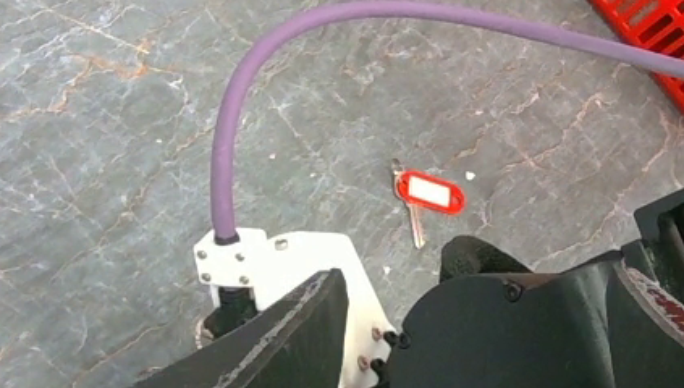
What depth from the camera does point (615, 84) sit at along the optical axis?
0.572 m

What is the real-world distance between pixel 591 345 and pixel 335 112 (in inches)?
12.84

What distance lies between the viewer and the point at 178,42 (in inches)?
17.62

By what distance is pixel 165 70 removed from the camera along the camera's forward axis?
17.22 inches

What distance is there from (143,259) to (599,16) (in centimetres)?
43.9

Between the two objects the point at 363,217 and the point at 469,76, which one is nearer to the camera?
the point at 363,217

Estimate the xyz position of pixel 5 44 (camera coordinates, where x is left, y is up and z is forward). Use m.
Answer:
(0.174, 0.080, 0.413)

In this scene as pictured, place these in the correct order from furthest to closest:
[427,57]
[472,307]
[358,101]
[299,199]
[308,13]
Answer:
1. [427,57]
2. [358,101]
3. [299,199]
4. [308,13]
5. [472,307]

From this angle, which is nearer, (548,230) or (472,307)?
(472,307)

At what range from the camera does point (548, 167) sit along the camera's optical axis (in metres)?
0.509

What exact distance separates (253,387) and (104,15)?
38.8 cm

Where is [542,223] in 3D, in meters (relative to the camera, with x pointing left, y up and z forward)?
(-0.143, -0.022, 0.485)

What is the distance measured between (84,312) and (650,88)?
478 millimetres

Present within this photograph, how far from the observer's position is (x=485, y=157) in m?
0.493

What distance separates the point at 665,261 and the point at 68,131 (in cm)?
31.6

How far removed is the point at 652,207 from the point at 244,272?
0.474 ft

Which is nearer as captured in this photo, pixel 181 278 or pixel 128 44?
pixel 181 278

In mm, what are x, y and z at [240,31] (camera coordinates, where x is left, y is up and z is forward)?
(62, 103, 465)

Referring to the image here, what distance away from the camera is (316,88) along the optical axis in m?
0.467

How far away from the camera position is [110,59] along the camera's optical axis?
1.405 feet

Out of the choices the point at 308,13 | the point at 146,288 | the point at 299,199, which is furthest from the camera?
the point at 299,199

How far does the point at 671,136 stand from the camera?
0.572 m

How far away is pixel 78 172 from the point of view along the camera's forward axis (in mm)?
397
